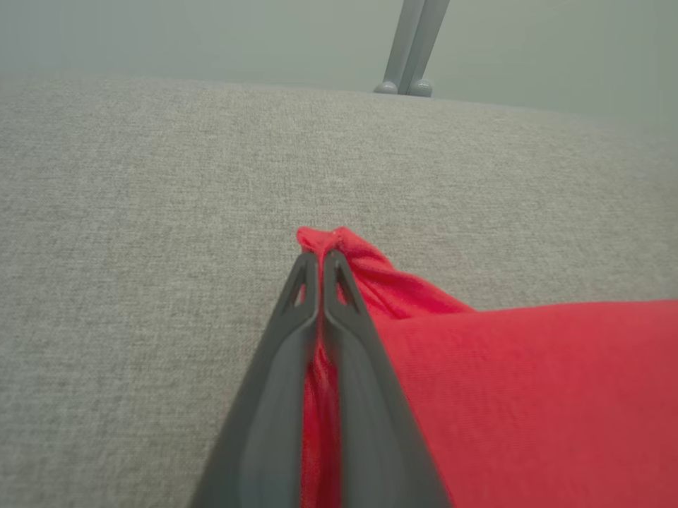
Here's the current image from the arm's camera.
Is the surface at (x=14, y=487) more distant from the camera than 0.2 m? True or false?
false
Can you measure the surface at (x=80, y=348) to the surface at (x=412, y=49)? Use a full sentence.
The segment joining the surface at (x=80, y=348) and the surface at (x=412, y=49) has a length of 58.9 cm.
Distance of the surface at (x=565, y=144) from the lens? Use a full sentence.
The surface at (x=565, y=144) appears at a camera distance of 24.3 cm.
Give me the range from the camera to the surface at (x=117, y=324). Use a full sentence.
The surface at (x=117, y=324) appears at a camera distance of 10.9 cm.
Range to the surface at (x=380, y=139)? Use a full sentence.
In camera coordinates, the surface at (x=380, y=139) has a depth of 20.7 cm.
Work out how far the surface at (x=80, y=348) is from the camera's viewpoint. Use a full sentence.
The camera sees the surface at (x=80, y=348) at a depth of 10.2 cm.
